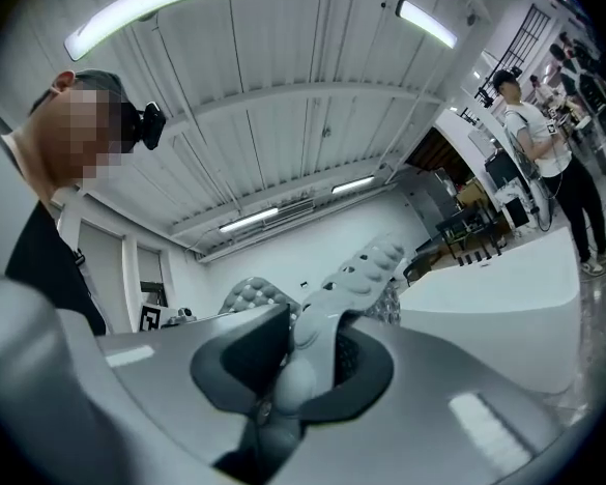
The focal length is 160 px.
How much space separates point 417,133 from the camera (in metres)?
2.599

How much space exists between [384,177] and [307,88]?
12.603 ft

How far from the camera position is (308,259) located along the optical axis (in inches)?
160.54

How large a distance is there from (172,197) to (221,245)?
7.630 feet

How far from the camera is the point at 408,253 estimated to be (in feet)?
14.319

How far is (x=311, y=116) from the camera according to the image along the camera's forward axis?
166.7 centimetres

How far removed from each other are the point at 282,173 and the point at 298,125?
3.004 ft

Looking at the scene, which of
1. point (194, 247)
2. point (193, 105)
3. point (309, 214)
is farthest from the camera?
point (309, 214)

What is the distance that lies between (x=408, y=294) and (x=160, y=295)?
361.1cm

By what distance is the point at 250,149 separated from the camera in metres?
1.787

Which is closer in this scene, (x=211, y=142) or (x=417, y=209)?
(x=211, y=142)

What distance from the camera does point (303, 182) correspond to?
280.0cm

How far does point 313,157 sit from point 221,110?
1.726 m

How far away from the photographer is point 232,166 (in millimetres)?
1900

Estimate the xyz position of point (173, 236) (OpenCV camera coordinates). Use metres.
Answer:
(-2.346, -0.068, 2.342)

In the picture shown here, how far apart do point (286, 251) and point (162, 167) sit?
3.203m

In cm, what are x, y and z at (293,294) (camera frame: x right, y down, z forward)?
(-22.6, 130.8, 382.3)

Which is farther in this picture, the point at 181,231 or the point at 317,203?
the point at 317,203

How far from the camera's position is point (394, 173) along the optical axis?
149.28 inches

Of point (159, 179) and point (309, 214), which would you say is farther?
point (309, 214)

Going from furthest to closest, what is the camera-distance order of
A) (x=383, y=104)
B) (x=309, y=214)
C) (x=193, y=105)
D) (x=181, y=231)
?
(x=309, y=214)
(x=181, y=231)
(x=383, y=104)
(x=193, y=105)

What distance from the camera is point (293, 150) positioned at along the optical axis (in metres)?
2.131

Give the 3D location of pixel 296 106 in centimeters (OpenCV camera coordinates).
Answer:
(-6.0, -158.6, 145.0)
